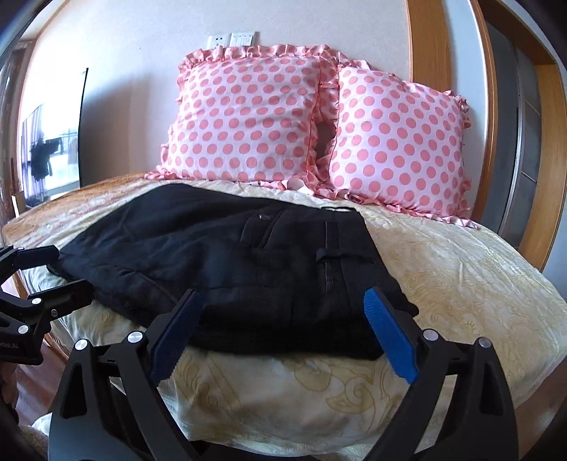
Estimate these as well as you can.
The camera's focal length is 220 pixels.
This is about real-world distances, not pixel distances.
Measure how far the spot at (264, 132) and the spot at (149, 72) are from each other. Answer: 62.3 cm
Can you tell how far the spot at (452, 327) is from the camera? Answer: 13.3 cm
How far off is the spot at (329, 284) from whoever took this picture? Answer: 13.8 cm
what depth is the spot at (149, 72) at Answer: 57.2 cm
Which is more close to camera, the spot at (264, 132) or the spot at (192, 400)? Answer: the spot at (192, 400)
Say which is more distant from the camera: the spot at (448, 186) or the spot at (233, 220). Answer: the spot at (448, 186)
